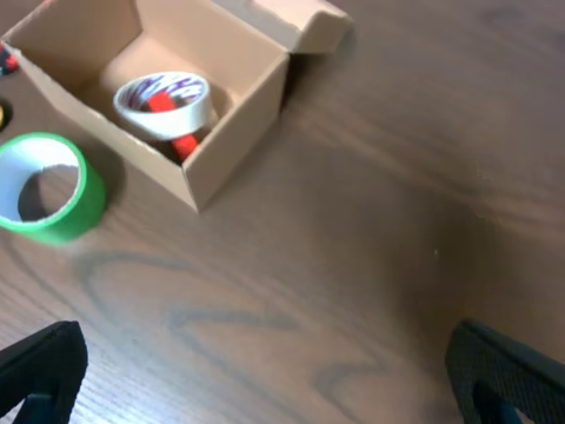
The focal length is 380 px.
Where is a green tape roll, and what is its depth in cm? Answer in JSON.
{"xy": [38, 151], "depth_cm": 34.6}
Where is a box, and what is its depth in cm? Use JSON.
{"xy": [85, 45], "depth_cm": 36.9}
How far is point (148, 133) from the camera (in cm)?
35.3
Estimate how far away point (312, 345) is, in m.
0.335
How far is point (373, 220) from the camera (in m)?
0.375
